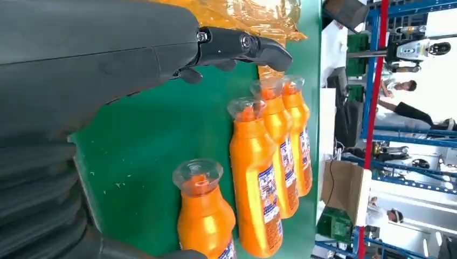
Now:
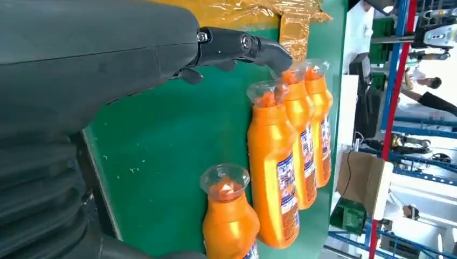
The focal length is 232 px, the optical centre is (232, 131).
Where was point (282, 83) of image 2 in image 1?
[260, 99]
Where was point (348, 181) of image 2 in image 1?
[332, 189]
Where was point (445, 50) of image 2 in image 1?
[416, 64]
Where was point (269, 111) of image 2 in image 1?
[249, 125]
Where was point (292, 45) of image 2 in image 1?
hidden
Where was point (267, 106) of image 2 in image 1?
[247, 120]
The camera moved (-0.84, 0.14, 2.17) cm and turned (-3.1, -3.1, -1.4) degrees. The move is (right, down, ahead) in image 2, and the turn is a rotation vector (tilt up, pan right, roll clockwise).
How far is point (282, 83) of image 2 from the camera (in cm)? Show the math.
Same point in image 1: (260, 99)
Lens distortion: small
With the camera's turn undone = (260, 99) rotated by (3.1, 3.1, 1.4) degrees = (274, 87)
Shift in x = 274 - 282 = -8 px, too small to triangulate
Depth ≈ 38.0 cm
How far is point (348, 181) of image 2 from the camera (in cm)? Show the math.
Same point in image 1: (332, 189)
Lens distortion: small
With the camera's turn undone = (332, 189) rotated by (3.1, 3.1, 1.4) degrees = (345, 180)
Shift in x = 345 - 348 = -3 px, too small to triangulate
Depth ≈ 104.2 cm
